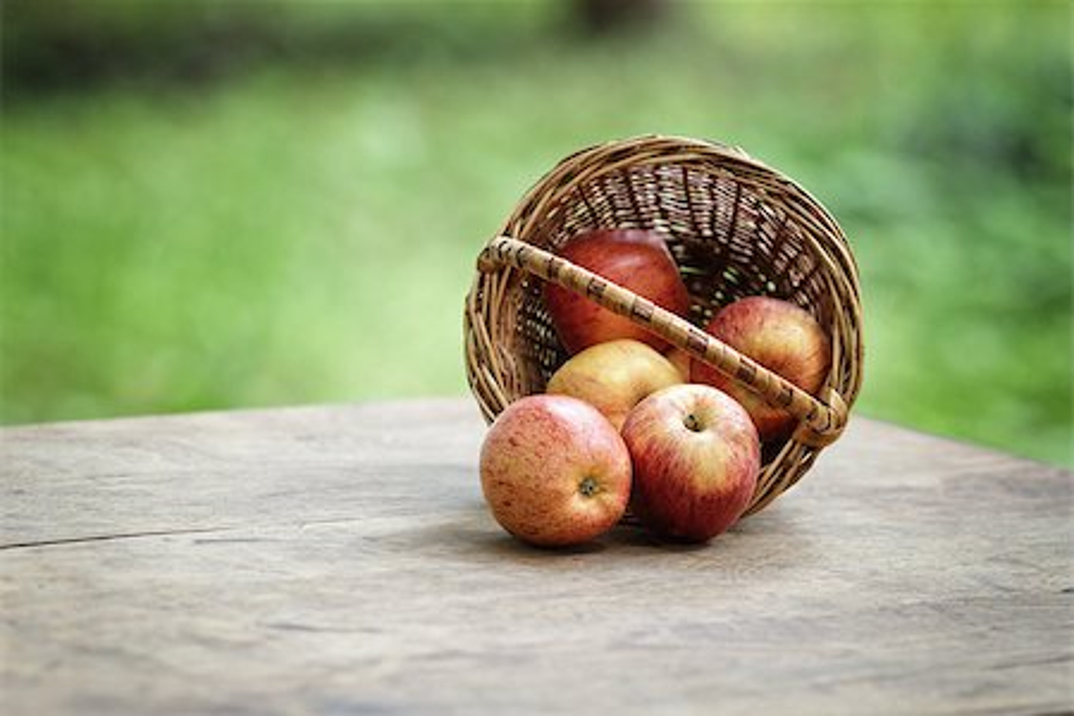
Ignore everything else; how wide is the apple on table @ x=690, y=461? 7.1 centimeters
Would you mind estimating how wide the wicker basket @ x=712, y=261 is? 18.8 centimeters
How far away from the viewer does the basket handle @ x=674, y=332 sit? 119.8 centimeters
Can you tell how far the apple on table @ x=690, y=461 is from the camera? 119.6 centimeters
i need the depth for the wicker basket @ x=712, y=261 136.6 centimeters
